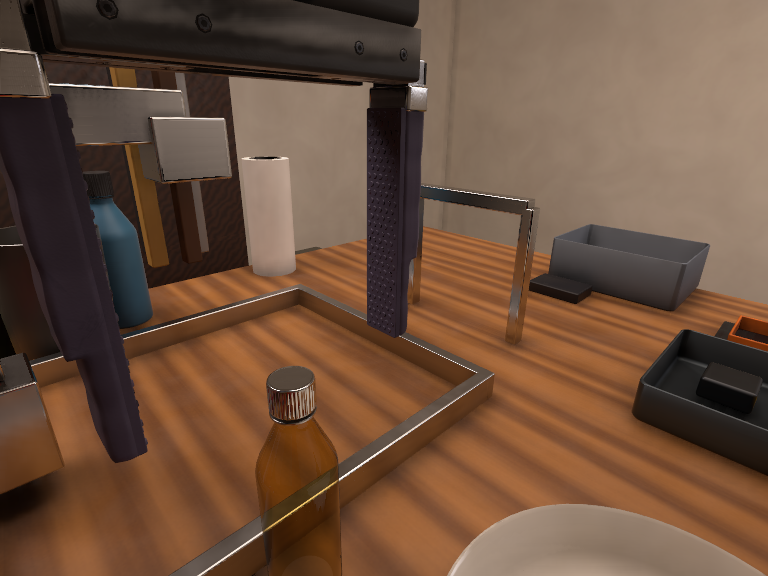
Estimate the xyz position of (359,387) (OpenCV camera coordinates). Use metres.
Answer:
(-0.028, 0.116, 0.499)

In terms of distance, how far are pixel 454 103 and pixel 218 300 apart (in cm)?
363.1

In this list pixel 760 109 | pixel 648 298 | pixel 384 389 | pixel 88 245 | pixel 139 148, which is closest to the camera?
pixel 88 245

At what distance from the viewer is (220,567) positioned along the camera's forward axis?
271 mm

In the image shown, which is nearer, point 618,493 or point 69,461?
point 618,493

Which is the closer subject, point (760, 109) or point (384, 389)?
point (384, 389)

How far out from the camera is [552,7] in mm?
3064

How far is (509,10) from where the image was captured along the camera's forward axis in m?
3.284

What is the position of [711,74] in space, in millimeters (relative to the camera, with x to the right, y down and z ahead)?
(1937, -1263, 2540)

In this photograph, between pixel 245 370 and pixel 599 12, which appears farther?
pixel 599 12

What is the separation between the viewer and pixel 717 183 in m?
2.645

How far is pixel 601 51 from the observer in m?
2.914

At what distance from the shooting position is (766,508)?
349mm

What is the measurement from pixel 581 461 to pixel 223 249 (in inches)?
85.08

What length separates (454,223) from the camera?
13.626 ft

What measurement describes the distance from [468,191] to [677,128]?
2.891 m

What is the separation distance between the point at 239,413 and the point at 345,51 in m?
0.393

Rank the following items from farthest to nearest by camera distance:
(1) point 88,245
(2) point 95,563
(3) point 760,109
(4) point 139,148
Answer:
(3) point 760,109
(4) point 139,148
(2) point 95,563
(1) point 88,245

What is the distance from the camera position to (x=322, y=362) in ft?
1.802

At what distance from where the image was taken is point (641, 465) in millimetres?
391

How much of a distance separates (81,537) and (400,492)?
0.791ft

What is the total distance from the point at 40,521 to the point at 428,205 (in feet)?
12.768

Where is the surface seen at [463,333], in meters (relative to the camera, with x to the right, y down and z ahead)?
(0.116, 0.067, 0.629)
